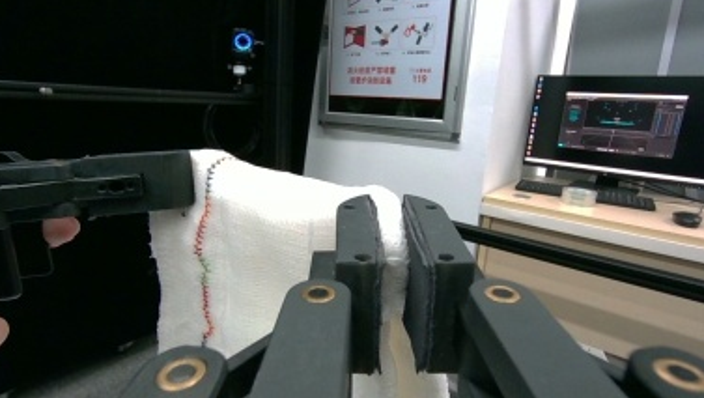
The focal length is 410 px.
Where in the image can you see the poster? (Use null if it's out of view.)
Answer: <391, 43>
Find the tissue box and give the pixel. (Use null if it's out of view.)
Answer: null
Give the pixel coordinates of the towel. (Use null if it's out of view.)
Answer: <256, 251>
